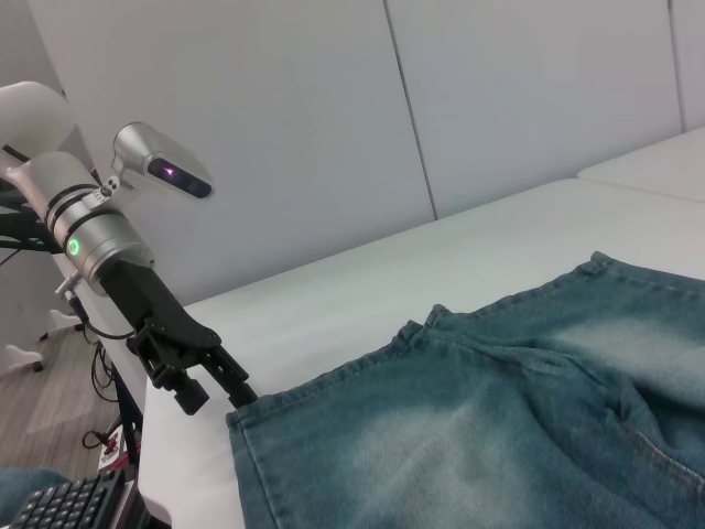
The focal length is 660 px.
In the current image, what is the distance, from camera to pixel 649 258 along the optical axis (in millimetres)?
617

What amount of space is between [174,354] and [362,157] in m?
0.453

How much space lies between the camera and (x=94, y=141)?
2.595ft

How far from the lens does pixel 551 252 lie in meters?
0.698

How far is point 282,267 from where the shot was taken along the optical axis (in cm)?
90.4

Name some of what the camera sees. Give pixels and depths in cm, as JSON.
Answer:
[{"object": "keyboard", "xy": [62, 506], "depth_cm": 48.6}]

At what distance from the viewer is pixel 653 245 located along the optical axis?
0.643 meters

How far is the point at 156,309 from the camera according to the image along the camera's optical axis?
51.4cm

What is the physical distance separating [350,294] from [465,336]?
0.750 ft

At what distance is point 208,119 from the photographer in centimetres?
81.3

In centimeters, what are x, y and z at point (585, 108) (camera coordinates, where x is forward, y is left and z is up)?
(93.2, -31.4, 22.0)

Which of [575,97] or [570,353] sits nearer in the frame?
[570,353]

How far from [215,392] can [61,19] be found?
0.454 meters

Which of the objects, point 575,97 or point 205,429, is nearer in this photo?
point 205,429

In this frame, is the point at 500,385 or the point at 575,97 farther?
the point at 575,97

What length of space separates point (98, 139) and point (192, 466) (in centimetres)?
45.8

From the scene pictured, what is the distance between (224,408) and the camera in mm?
571

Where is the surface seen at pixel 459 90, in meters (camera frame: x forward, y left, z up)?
(0.879, -0.132, 0.231)
